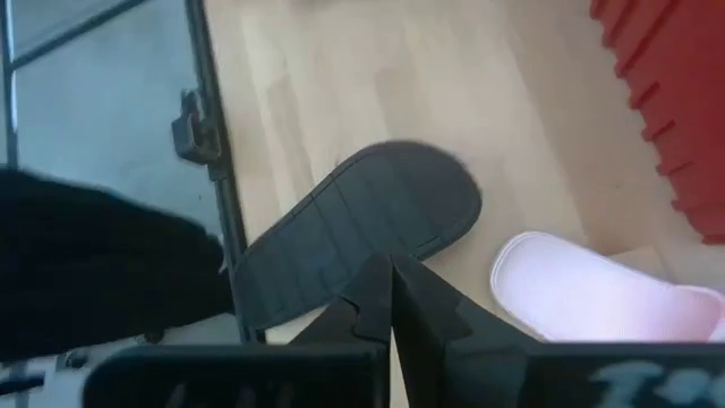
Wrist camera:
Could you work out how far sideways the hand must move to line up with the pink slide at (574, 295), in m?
From here, 0.157 meters to the right.
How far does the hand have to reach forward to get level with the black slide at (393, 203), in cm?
The black slide at (393, 203) is 17.5 centimeters ahead.
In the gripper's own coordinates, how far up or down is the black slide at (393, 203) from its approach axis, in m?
It's 0.046 meters down in the gripper's frame.
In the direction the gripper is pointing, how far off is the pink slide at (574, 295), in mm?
That'd be 149 millimeters.
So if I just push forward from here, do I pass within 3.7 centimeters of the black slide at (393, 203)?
no
